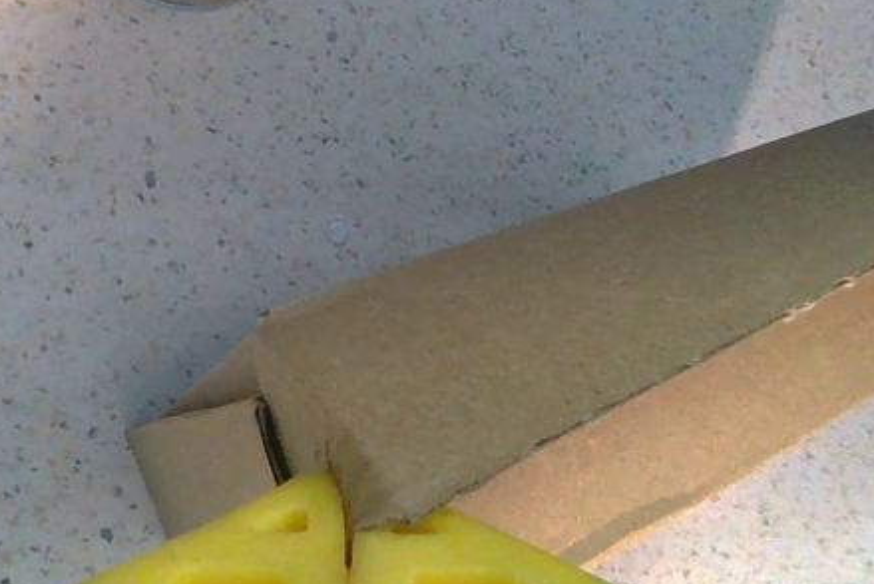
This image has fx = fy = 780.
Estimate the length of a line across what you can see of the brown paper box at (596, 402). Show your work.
Physical size ≈ 5.2 cm
Edges: (537, 222), (638, 526)
Apparent size = √((638 − 537)² + (526 − 222)²) = 320 px
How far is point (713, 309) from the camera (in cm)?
11.3
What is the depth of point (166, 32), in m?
0.25
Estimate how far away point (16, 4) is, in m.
0.24
